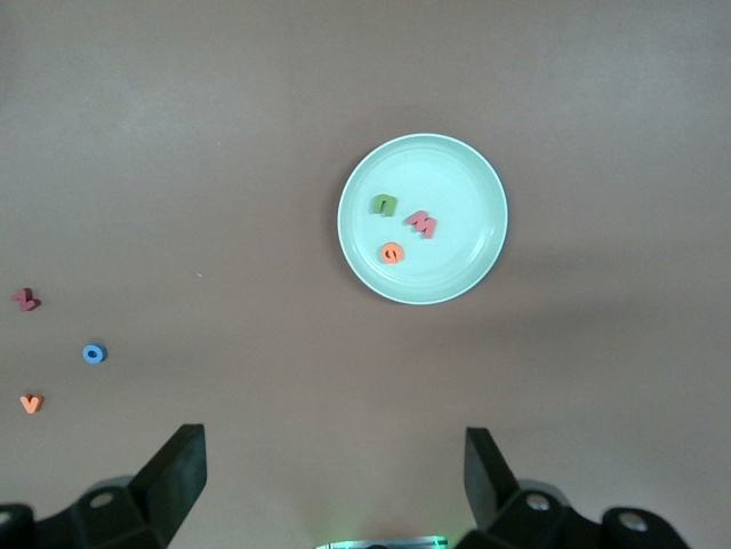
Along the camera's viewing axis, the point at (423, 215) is 529 millimetres out.
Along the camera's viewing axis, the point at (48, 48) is 482 millimetres out.
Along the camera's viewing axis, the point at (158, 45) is 484 millimetres out.
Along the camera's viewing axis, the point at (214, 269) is 545 millimetres out.
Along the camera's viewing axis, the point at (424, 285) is 547 millimetres out.
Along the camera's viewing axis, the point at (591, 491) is 638 millimetres out.
